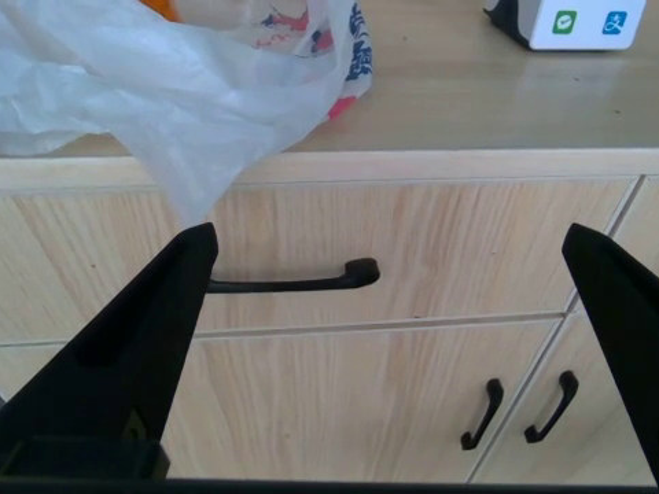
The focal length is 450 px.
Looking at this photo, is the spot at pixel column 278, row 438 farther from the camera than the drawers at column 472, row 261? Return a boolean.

true

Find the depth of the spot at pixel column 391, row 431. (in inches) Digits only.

17.4

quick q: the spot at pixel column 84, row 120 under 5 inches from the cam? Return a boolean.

false

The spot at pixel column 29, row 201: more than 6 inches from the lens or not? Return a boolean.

true

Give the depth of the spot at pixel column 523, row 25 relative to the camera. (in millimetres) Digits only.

350

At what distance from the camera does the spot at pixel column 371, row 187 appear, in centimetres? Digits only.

23.3

